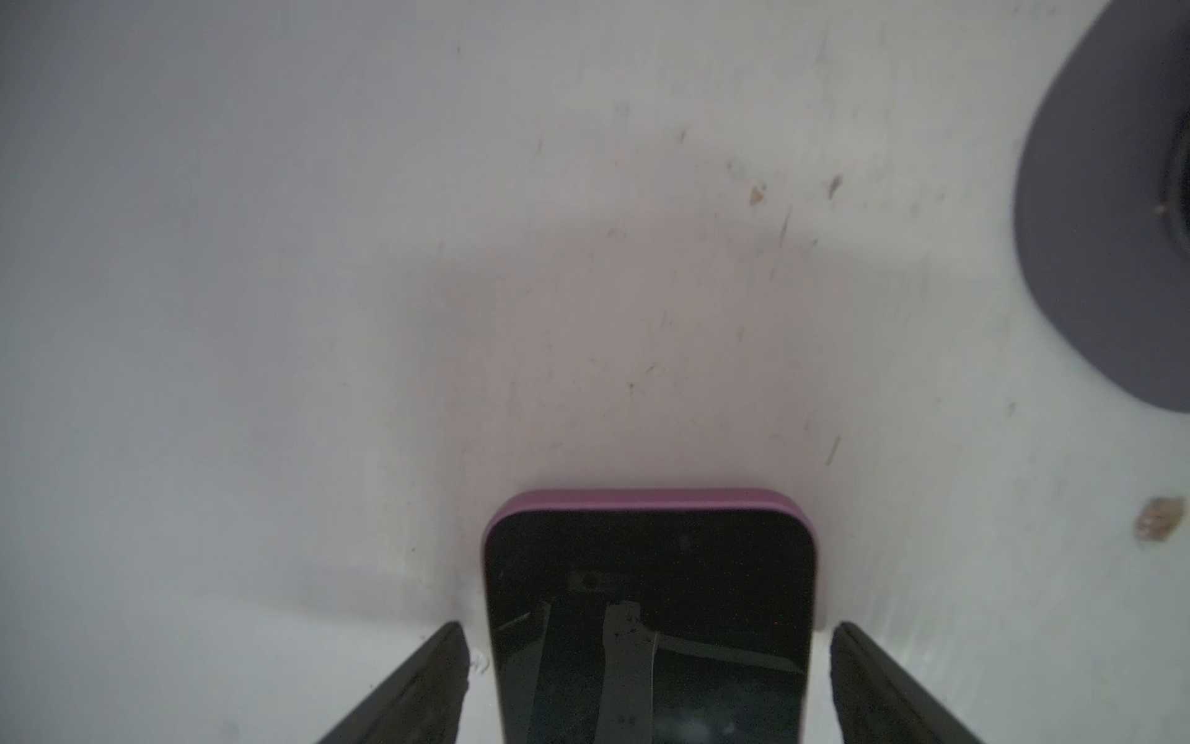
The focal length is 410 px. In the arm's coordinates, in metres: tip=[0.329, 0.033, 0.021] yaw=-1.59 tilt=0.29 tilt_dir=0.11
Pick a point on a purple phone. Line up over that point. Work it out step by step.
Purple phone: at (651, 593)
Where the gripper would land: (639, 641)
Gap right in the image ≈ 0.003 m
Gap up in the image ≈ 0.012 m
Image right, in the arm's axes = (cos(yaw), sin(yaw)) = (cos(-1.59), sin(-1.59)) = (-0.019, -1.000)
Image up, in the arm's axes = (-sin(yaw), cos(yaw)) = (1.000, -0.019)
Move = gap right · image right + gap up · image up = 0.003 · (-0.019, -1.000) + 0.012 · (1.000, -0.019) = (0.012, -0.003) m
Goal = tip + move = (0.329, 0.033) + (0.012, -0.003) = (0.341, 0.030) m
Length of the move = √(0.012² + (-0.003)²) = 0.012 m
Lined up before the move (within 0.02 m)? 0.012 < 0.02, so yes
